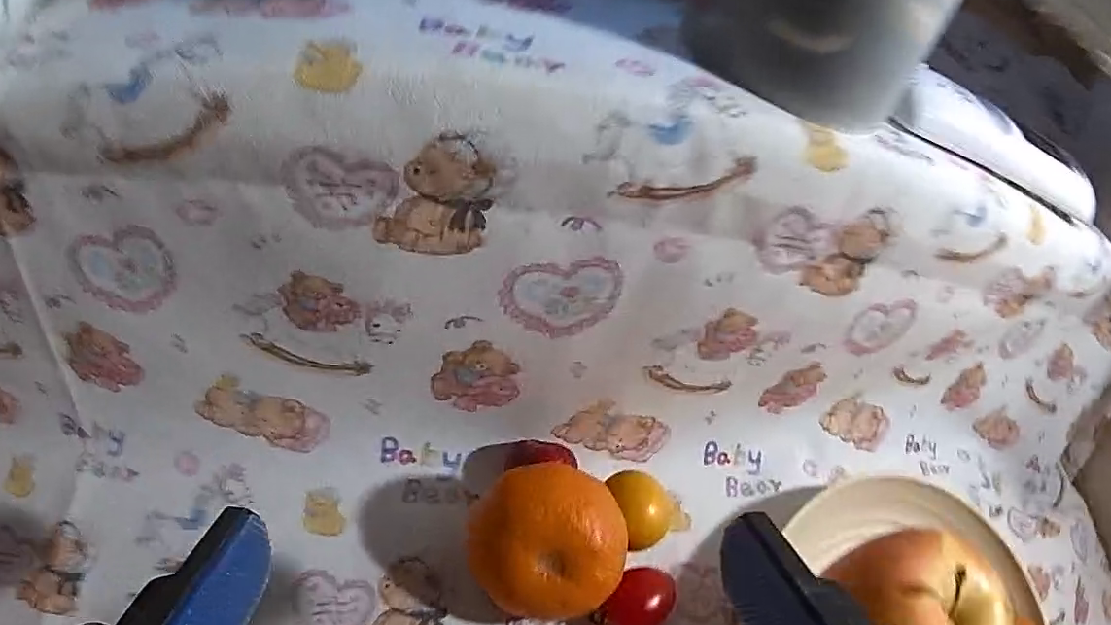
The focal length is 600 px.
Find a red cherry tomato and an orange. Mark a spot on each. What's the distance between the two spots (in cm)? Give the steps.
Red cherry tomato: at (639, 602), depth ≈ 18.0 cm
Orange: at (546, 554), depth ≈ 16.5 cm
Offset in the image plane ≈ 4.0 cm
Depth offset = 18.0 − 16.5 = 1.5 cm
Straight-line distance = √(offset in the image plane² + depth offset²) = √(4.0² + 1.5²) = 4.3 cm
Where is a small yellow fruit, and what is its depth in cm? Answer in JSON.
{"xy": [639, 506], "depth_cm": 19.5}
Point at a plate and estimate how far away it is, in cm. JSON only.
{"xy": [877, 506], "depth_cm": 21.4}
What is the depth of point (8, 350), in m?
0.164
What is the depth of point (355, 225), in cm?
14.8
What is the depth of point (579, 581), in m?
0.165
